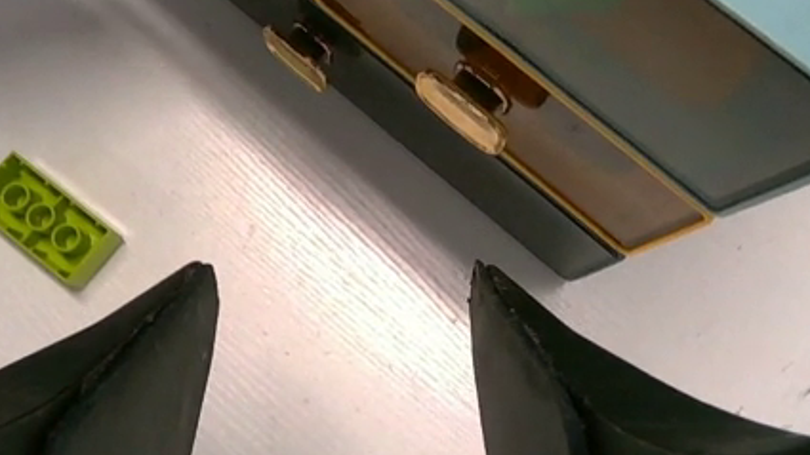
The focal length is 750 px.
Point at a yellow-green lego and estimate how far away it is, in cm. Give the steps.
Pixel: (40, 217)
Opposite edges: (23, 249), (68, 192)
Size in the image = √((68 − 23)² + (249 − 192)²) = 73 px
True size ≈ 3.4 cm
Depth = focal length × true size ÷ size in the image = 750 × 3.4 ÷ 73 = 34.9 cm
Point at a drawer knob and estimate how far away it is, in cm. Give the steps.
Pixel: (464, 101)
Opposite edges: (428, 71), (506, 132)
Size in the image = √((506 − 428)² + (132 − 71)²) = 99 px
True size ≈ 3.3 cm
Depth = focal length × true size ÷ size in the image = 750 × 3.3 ÷ 99 = 25.0 cm
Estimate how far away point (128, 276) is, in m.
0.361
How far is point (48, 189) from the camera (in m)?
0.358
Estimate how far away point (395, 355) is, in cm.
35.6
